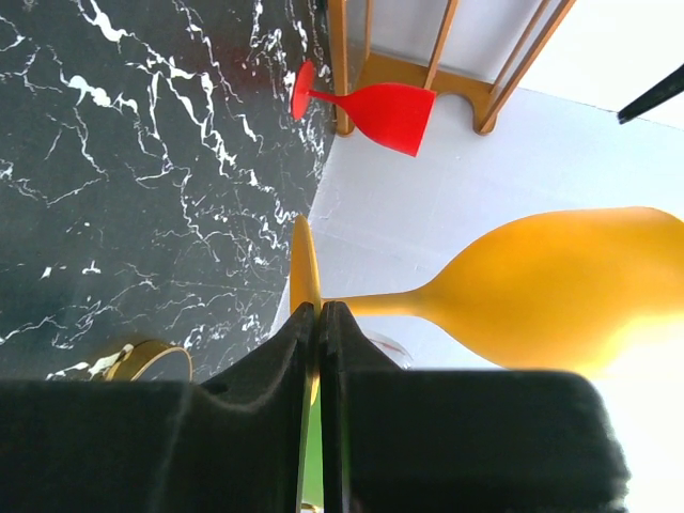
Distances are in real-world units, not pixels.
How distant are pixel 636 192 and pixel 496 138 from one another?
11.57 inches

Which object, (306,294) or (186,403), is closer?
(186,403)

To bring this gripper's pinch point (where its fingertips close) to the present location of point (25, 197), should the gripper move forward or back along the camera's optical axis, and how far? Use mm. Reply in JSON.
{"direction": "forward", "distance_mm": 45}

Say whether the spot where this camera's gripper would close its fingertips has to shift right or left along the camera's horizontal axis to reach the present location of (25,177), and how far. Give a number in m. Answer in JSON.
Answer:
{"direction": "left", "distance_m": 0.138}

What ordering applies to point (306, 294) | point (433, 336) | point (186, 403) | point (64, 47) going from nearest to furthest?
point (186, 403) → point (306, 294) → point (64, 47) → point (433, 336)

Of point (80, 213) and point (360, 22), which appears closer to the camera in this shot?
point (80, 213)

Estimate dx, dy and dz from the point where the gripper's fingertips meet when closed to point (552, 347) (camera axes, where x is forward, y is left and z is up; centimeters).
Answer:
(1.8, -9.2, -1.8)

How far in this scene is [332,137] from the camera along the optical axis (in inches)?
32.12

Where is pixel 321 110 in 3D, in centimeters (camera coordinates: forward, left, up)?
(66.9, 3.4, 23.9)

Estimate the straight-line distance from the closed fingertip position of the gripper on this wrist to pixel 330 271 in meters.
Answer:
0.693

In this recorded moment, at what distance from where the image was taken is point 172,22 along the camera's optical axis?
10.08 inches

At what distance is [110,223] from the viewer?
25.8cm

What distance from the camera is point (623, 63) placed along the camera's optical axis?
0.702 meters

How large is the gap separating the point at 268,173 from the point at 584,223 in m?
0.403

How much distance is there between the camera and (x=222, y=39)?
0.319 m

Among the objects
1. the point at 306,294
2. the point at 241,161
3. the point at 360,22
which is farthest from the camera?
the point at 360,22

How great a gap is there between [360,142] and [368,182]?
0.273ft

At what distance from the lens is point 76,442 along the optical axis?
1.20 inches

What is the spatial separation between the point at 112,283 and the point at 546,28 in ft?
1.939

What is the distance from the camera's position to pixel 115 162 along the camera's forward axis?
0.247 m

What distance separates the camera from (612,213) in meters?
0.188

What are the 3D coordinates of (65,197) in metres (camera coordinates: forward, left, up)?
(0.217, 0.145, 0.033)

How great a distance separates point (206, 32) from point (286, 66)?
0.180m

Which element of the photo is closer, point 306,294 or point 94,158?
point 306,294

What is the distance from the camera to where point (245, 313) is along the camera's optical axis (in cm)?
60.8

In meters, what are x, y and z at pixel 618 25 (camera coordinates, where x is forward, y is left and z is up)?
(0.632, -0.419, 0.358)

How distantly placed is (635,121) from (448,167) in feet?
1.263
